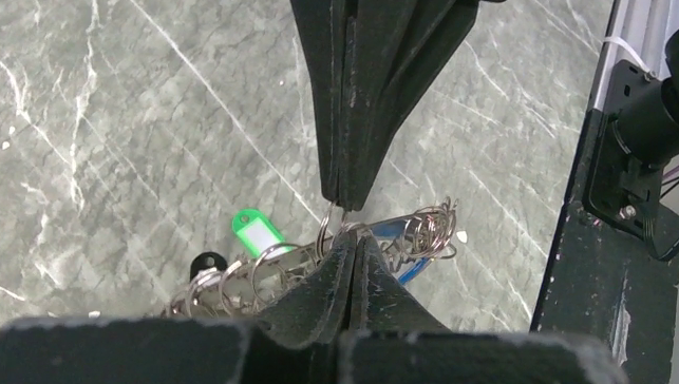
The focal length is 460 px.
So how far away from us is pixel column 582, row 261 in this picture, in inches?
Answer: 14 inches.
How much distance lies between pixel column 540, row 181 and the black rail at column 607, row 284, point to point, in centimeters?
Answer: 10 centimeters.
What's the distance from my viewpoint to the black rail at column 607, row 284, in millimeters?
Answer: 348 millimeters.
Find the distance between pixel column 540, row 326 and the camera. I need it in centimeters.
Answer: 32 centimeters.
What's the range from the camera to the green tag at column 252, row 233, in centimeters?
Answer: 30 centimeters.
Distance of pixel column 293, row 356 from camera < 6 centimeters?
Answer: Yes.
